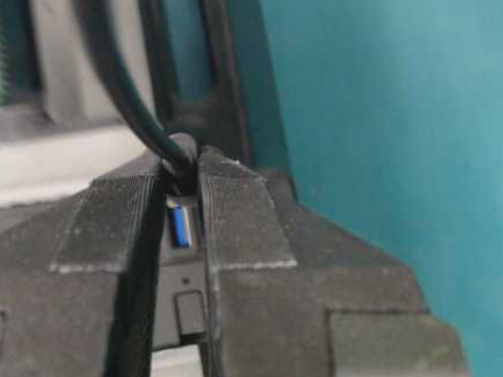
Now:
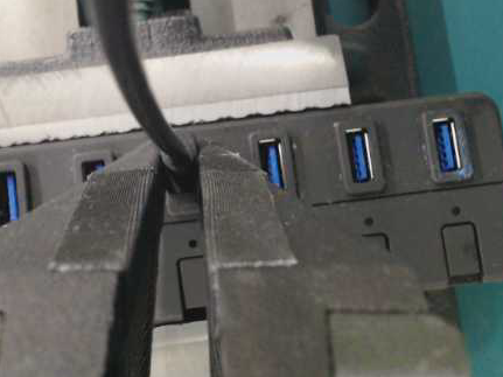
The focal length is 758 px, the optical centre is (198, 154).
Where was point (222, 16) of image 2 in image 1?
[73, 100]
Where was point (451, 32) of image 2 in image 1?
[283, 102]
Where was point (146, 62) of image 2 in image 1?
[2, 148]
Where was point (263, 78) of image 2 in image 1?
[101, 159]
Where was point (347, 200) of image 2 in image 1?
[175, 259]
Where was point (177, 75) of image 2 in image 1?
[28, 158]
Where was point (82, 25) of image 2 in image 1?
out of view
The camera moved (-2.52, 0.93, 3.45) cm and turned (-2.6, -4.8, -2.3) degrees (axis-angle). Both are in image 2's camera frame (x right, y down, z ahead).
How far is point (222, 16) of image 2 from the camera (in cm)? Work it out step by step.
Same point in image 1: (73, 100)
Lens distortion: small
With the camera's turn undone = (73, 100) rotated by (2.6, 4.8, 2.3) degrees = (140, 62)
Shift in x = 140 - 222 = -82 px
Pixels from centre = 140 - 198 = -58 px
Depth = (focal length · move right - pixels from centre · move ahead) / shift = (758 · (-2.52) - (-58) · 3.45) / (-82) = (-1910.16 - (-200.1)) / (-82) = -1710.06 / (-82) = 20.9 cm
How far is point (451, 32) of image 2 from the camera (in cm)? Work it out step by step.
Same point in image 1: (283, 102)
Lens distortion: small
With the camera's turn undone = (283, 102) rotated by (2.6, 4.8, 2.3) degrees = (351, 71)
Shift in x = 351 - 451 = -100 px
Pixels from centre = 351 - 198 = 153 px
Depth = (focal length · move right - pixels from centre · move ahead) / shift = (758 · (-2.52) - 153 · 3.45) / (-100) = (-1910.16 - 527.85) / (-100) = -2438.01 / (-100) = 24.4 cm
